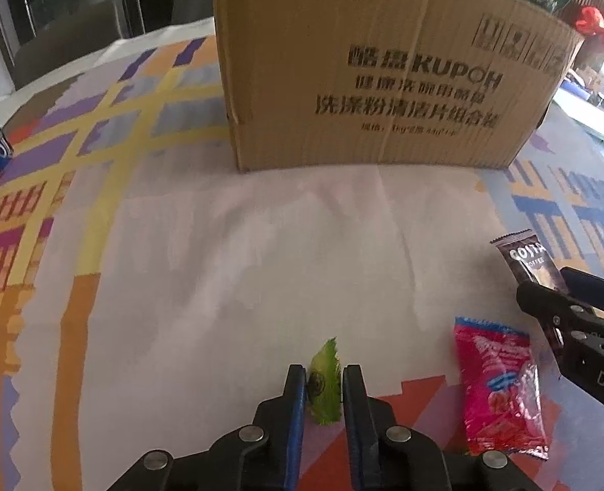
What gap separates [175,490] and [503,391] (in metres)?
0.133

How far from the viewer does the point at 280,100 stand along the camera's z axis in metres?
0.167

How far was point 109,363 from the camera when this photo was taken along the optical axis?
13.9cm

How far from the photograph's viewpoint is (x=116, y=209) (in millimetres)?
200

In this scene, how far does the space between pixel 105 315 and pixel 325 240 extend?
0.138 metres

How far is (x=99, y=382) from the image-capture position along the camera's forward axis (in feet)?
0.435

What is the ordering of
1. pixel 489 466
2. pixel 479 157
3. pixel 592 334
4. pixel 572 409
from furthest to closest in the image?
pixel 479 157 → pixel 572 409 → pixel 592 334 → pixel 489 466

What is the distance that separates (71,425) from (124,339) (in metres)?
0.061

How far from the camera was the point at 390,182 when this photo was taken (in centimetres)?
21.3

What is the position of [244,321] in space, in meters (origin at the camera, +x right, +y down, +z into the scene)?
(-0.029, 0.038, 0.155)

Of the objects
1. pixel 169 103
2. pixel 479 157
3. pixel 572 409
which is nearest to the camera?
pixel 572 409

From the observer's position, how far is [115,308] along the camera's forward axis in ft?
0.516

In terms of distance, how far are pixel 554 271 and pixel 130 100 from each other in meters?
0.426

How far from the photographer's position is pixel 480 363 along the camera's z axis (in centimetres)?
12.4

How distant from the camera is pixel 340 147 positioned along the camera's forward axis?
0.204 m

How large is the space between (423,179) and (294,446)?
7.91 inches

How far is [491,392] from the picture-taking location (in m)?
0.110

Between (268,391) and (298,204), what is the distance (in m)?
0.114

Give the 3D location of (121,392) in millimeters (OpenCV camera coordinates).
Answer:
(-95, 71, 131)

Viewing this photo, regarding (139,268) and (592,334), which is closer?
(592,334)

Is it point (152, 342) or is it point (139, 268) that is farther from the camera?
point (139, 268)

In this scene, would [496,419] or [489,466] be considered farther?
[496,419]

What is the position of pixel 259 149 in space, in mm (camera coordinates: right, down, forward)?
(-27, -62, 196)
